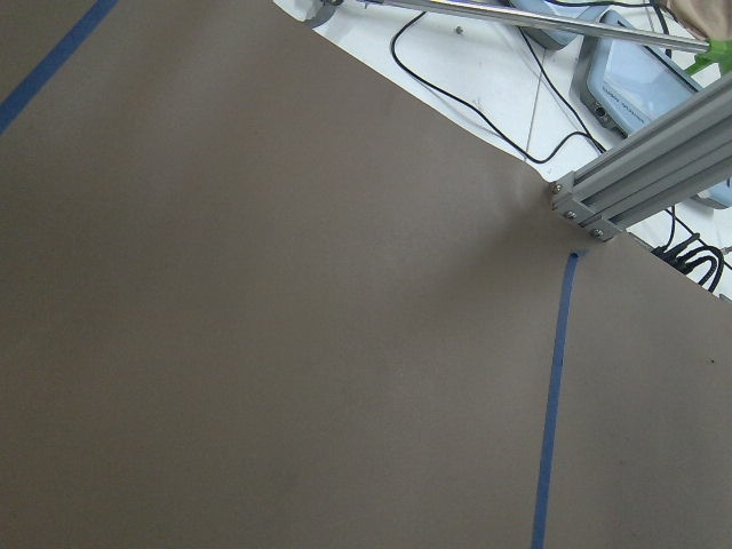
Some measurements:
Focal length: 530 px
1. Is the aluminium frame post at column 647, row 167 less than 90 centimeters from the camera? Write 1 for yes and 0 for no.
1
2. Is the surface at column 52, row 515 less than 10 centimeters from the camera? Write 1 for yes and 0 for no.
0
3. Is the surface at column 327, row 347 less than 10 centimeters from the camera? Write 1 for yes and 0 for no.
0
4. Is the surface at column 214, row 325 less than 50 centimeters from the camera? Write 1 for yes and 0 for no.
1
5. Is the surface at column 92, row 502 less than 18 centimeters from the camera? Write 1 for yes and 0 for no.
0
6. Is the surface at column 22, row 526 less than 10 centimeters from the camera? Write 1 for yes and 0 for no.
0
